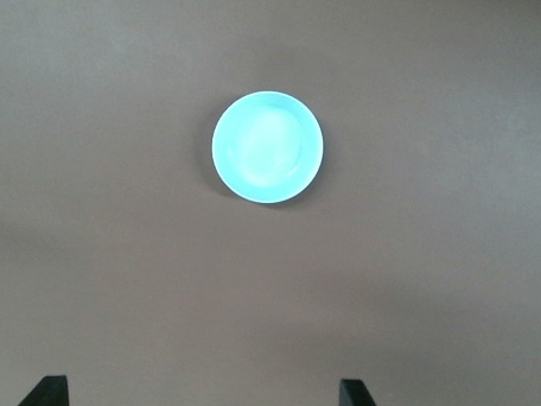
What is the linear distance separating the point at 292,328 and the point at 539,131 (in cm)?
36.9

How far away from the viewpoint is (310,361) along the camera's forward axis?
1.891 feet

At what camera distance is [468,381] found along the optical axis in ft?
1.92

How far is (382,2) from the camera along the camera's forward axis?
0.53 meters

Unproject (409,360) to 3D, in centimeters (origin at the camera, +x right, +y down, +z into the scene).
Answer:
(17.4, 19.7, 57.9)

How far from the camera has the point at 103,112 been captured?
0.53 metres

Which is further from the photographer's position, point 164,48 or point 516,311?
point 516,311

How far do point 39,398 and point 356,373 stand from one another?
0.51 m

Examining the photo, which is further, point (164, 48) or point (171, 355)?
point (171, 355)

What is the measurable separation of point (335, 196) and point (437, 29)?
0.22 meters

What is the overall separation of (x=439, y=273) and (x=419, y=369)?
0.414ft

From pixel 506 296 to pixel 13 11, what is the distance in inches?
26.51

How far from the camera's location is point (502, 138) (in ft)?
1.80

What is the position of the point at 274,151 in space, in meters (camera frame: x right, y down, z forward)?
(0.004, -0.060, 0.539)

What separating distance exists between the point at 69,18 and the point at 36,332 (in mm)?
387

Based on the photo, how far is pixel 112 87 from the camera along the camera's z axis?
1.731ft

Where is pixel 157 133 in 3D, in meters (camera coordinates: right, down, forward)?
(-0.134, -0.082, 0.536)

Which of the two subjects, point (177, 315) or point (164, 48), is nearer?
point (164, 48)

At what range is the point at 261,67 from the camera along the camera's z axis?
0.53m

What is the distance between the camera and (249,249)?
55.7cm

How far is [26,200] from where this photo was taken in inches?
21.27
